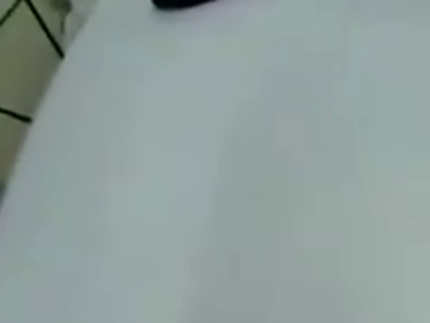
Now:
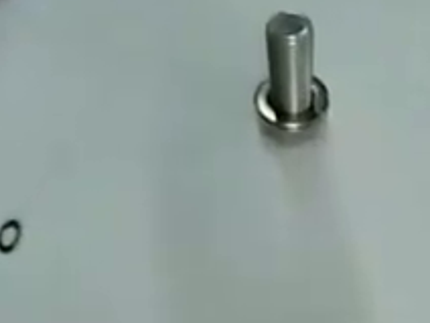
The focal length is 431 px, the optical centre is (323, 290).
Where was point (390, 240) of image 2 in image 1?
out of view
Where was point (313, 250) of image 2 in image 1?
out of view
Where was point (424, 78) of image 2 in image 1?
out of view
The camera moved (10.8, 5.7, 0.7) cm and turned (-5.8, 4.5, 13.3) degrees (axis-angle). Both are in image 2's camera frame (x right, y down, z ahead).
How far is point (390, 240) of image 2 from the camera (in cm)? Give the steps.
In image 1: out of view, so can't triangulate
Estimated depth ≈ 19.6 cm
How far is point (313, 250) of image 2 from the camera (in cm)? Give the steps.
In image 1: out of view, so can't triangulate
Estimated depth ≈ 19.3 cm
